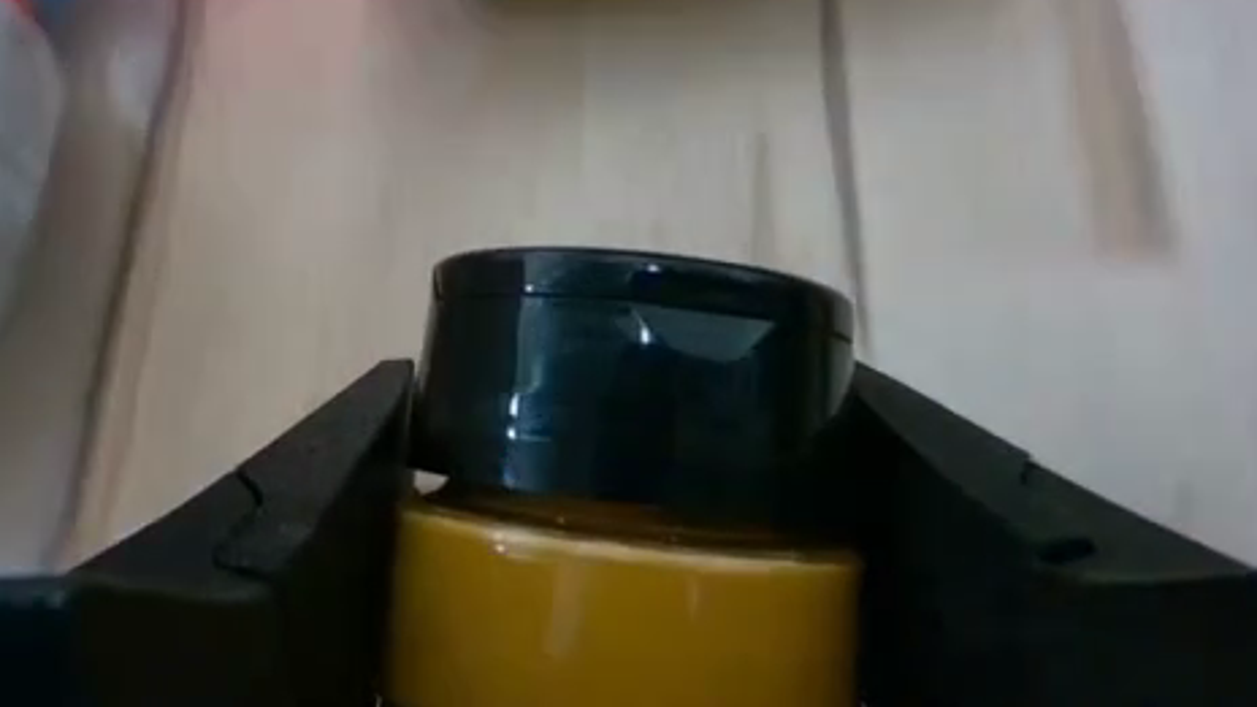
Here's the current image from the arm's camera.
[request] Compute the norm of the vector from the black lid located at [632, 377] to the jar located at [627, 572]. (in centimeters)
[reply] 1.6
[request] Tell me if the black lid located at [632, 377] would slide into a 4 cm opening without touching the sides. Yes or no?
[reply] yes
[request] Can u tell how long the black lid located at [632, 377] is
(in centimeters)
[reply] 3.9
